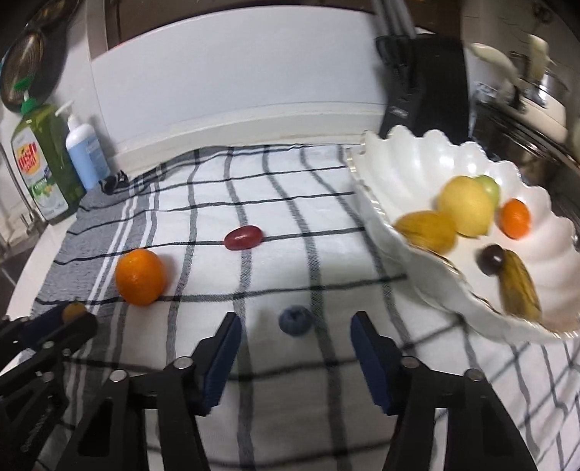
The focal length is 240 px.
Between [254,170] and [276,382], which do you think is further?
[254,170]

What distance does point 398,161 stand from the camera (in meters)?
0.249

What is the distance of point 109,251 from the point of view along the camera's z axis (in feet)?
0.706

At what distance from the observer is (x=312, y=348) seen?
0.457 feet

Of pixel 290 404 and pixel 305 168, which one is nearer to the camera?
pixel 290 404

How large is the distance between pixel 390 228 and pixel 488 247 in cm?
12.6

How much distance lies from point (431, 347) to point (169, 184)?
0.355 metres

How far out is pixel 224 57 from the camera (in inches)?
11.48

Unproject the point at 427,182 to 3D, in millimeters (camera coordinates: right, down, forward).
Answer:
(172, -70, 256)

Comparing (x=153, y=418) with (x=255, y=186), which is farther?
(x=255, y=186)

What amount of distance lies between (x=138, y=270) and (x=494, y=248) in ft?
0.976

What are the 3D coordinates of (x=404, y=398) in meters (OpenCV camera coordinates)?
(0.033, 0.046, 0.050)

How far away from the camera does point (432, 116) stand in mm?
283

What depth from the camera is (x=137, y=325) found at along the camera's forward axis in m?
0.152

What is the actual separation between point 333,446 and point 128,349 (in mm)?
160

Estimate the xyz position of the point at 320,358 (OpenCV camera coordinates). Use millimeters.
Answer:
(19, 77, 133)

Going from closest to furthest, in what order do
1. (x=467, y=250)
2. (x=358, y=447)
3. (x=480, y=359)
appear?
(x=358, y=447)
(x=480, y=359)
(x=467, y=250)

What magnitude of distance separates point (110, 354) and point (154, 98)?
38.5 cm

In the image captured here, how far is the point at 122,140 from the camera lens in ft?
1.107

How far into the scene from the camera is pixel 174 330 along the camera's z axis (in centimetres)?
15.0

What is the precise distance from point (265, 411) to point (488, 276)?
21.4 cm

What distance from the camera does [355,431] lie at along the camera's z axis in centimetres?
9.6

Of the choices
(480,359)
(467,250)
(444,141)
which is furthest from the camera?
(444,141)
